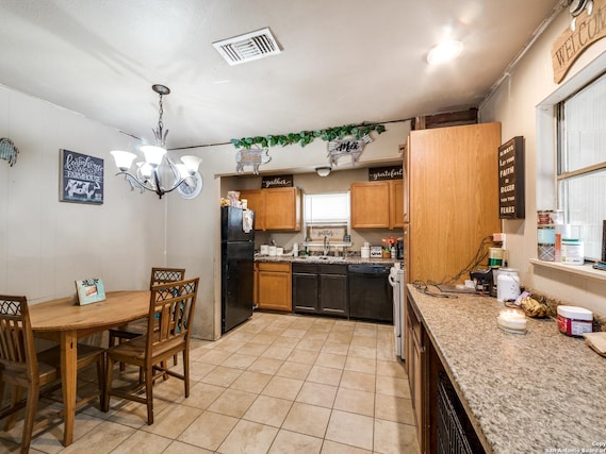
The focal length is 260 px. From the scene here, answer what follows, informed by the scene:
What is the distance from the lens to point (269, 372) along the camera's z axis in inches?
98.5

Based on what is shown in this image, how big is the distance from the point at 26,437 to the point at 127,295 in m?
1.16

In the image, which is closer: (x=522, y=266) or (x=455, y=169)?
(x=522, y=266)

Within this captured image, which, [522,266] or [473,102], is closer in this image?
[522,266]

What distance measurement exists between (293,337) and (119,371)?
6.15 ft

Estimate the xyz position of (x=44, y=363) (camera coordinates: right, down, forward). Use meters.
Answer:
(-1.84, 0.97, 1.79)

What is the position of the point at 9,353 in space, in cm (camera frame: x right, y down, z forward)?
(-192, 83, 163)

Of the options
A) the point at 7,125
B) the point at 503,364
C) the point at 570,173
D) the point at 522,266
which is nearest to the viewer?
the point at 503,364

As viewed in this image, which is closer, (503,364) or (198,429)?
(503,364)

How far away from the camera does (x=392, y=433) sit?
69.4 inches

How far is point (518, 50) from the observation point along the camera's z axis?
5.56 feet

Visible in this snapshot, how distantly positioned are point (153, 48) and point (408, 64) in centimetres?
170

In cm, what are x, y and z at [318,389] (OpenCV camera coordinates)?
(13, 141, 224)

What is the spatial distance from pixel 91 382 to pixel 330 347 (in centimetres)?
240

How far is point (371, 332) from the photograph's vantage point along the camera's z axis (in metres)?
3.50

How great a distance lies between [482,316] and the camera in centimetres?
142

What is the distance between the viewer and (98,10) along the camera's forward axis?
4.35ft

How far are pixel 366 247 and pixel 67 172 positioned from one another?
3971 millimetres

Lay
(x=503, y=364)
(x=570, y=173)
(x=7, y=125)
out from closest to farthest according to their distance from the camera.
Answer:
1. (x=503, y=364)
2. (x=570, y=173)
3. (x=7, y=125)

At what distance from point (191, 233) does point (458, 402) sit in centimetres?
324

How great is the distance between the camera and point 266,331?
3.56 meters

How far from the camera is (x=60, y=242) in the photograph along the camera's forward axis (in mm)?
2419

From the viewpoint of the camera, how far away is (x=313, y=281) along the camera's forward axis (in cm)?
409
